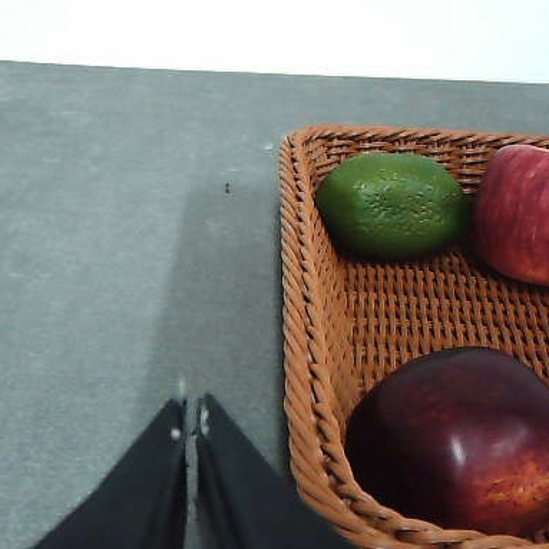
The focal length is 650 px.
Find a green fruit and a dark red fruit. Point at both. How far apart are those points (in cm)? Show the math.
Green fruit: pixel (393, 201), depth ≈ 34.0 cm
Dark red fruit: pixel (465, 440), depth ≈ 19.0 cm
Difference in the image plane ≈ 8.7 cm
Depth difference = 34.0 - 19.0 = 15.0 cm
Straight-line distance = √(difference in the image plane² + depth difference²) = √(8.7² + 15.0²) = 17.3 cm
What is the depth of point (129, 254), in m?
0.397
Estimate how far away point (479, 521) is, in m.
0.186
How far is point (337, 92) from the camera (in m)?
0.665
